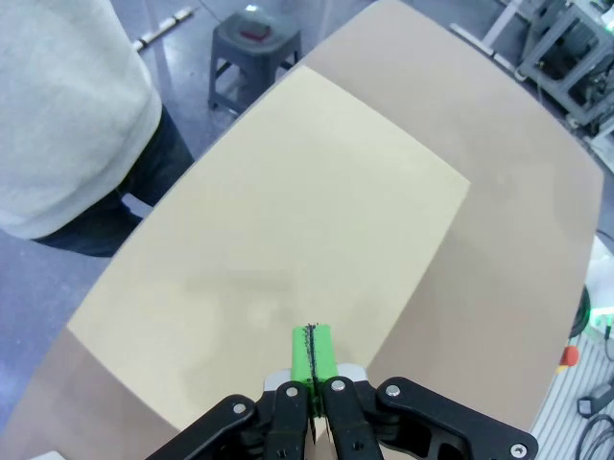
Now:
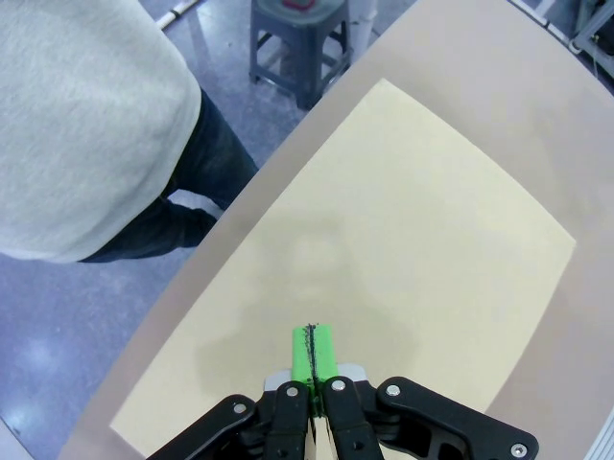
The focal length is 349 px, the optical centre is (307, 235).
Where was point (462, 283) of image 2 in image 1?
[363, 203]
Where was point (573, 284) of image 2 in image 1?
[492, 247]
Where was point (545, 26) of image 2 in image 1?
[491, 56]
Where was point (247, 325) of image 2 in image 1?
[189, 229]
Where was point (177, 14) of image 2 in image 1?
[144, 43]
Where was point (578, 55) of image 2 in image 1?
[523, 81]
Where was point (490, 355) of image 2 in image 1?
[394, 264]
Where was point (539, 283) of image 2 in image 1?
[435, 211]
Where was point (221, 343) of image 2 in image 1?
[168, 244]
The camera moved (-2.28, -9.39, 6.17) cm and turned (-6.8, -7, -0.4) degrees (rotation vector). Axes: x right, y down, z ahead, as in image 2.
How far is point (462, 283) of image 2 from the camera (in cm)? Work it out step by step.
Same point in image 1: (363, 203)
Lens distortion: too large to triangulate
Depth ≈ 22.2 cm
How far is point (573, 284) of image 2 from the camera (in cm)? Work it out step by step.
Same point in image 1: (492, 247)
Lens distortion: too large to triangulate
Depth ≈ 34.8 cm
